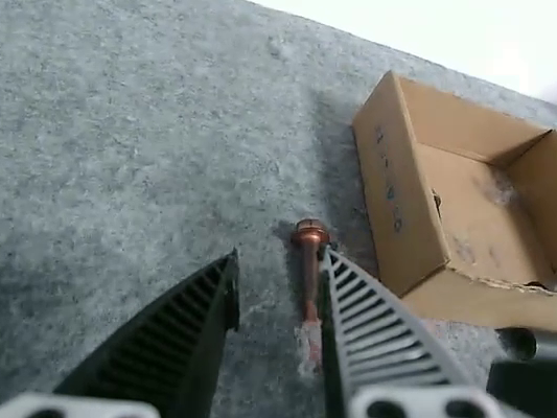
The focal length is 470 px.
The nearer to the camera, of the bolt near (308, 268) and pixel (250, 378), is pixel (250, 378).
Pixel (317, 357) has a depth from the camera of 8.8 inches.
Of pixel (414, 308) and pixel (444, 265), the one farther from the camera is pixel (414, 308).
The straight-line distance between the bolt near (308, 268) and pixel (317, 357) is 1.8 inches.
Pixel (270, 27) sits 16.3 inches from the camera.
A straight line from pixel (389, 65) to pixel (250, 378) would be 14.0 inches long.
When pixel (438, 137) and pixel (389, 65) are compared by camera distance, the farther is pixel (389, 65).
